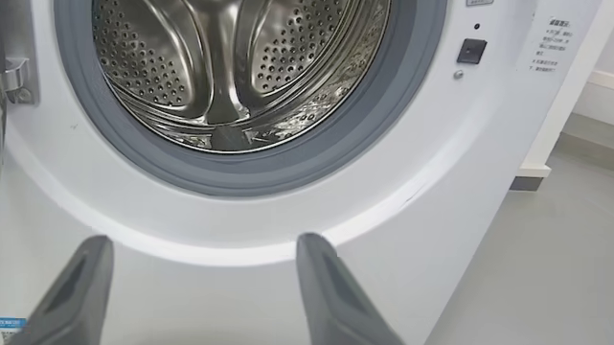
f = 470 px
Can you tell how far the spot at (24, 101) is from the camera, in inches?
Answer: The depth is 15.6 inches.
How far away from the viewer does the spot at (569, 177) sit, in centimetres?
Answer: It's roughly 155.0 centimetres from the lens.
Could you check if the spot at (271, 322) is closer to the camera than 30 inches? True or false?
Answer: true
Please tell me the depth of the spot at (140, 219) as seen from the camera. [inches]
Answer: Maybe 19.2 inches.
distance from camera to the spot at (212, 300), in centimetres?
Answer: Estimated at 54.8 centimetres.
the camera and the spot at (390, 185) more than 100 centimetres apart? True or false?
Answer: false
